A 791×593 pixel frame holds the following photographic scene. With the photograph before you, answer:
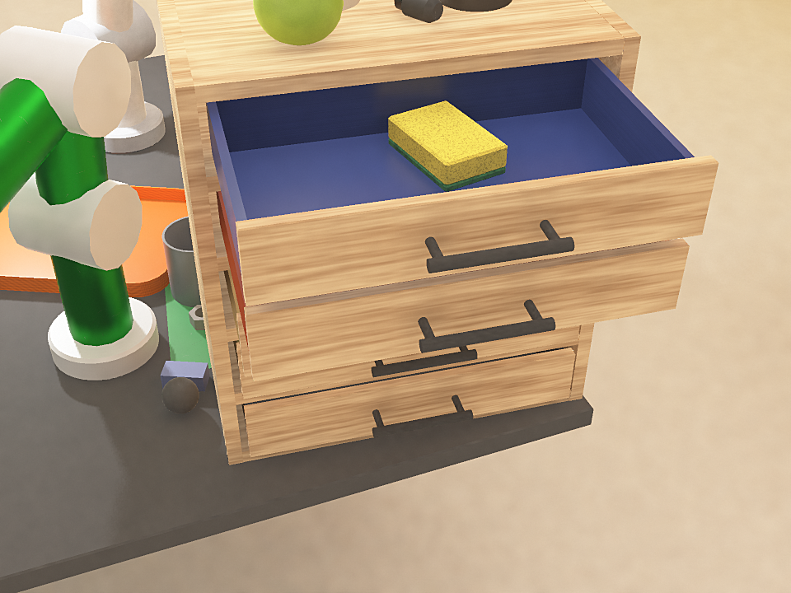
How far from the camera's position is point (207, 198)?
90.8 centimetres

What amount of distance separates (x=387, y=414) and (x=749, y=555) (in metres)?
0.992

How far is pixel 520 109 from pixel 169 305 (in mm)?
591

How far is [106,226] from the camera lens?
1119 mm

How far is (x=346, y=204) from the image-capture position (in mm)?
855

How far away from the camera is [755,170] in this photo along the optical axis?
284.8 cm

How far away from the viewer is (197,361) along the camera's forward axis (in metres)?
1.253

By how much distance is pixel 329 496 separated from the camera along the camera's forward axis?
1110mm

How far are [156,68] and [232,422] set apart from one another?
40.82 inches

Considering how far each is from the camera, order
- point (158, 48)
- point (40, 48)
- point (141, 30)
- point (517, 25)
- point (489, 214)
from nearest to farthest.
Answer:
1. point (489, 214)
2. point (517, 25)
3. point (40, 48)
4. point (141, 30)
5. point (158, 48)

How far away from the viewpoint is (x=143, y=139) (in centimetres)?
165.1

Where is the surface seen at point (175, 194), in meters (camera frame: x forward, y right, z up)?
(1.532, -0.334, 0.155)

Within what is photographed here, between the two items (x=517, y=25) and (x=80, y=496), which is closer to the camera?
(x=517, y=25)

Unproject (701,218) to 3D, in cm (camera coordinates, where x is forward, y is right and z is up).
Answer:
(81.3, 24.7, 6.3)

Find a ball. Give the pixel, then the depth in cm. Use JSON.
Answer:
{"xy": [180, 395], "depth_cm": 115.5}

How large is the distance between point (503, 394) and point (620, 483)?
0.880m

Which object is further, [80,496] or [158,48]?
[158,48]

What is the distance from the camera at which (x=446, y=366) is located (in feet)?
3.655
